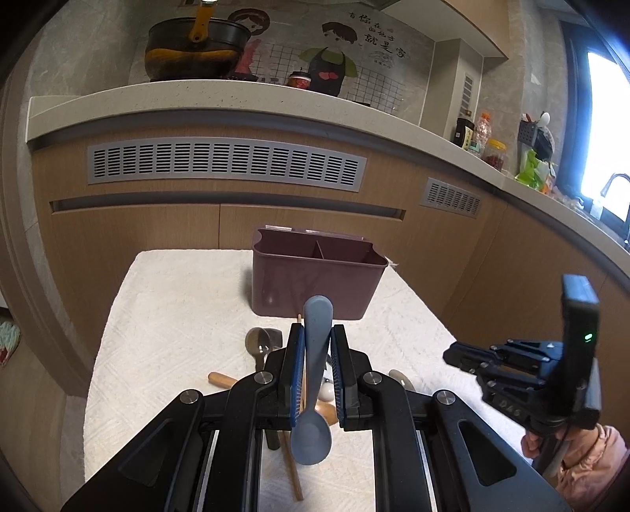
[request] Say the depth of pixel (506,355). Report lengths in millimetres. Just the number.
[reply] 175
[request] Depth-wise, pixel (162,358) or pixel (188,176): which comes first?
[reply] pixel (162,358)
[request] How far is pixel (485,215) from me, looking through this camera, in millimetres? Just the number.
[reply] 689
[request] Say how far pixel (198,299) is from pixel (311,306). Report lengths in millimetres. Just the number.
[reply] 288
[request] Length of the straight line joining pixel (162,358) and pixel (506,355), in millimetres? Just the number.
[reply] 381
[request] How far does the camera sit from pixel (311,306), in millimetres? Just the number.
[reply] 109
